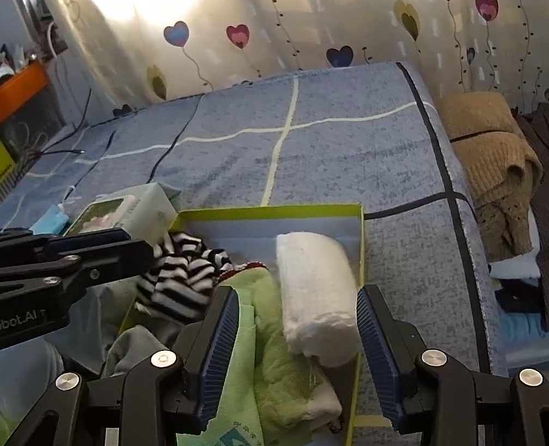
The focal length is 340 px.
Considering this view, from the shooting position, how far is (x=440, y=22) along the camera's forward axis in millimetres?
426

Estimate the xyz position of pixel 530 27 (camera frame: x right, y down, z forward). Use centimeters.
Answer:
(48.5, -37.2, 41.5)

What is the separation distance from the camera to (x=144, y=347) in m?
0.17

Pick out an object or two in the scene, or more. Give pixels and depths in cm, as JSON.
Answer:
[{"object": "white rolled towel", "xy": [318, 301], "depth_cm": 16.1}, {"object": "striped cloth", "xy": [188, 274], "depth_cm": 20.6}, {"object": "green cloth", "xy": [269, 328], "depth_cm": 17.2}, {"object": "box", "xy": [269, 211], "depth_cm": 25.1}]

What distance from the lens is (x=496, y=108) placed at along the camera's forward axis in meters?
0.39

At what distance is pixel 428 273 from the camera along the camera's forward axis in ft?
0.66

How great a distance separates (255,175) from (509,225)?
32.0cm

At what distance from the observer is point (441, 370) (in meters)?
0.07

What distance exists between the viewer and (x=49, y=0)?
438mm

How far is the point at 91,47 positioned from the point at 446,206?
2.223 feet

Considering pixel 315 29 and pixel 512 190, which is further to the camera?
pixel 315 29

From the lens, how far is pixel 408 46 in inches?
19.76

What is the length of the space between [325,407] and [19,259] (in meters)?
0.18

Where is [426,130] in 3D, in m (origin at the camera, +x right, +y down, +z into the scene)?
(0.149, -0.091, 0.295)

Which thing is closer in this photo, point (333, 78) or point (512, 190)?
point (512, 190)

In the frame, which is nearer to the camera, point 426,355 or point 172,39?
point 426,355

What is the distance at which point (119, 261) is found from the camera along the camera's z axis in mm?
154

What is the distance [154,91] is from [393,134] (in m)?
0.49
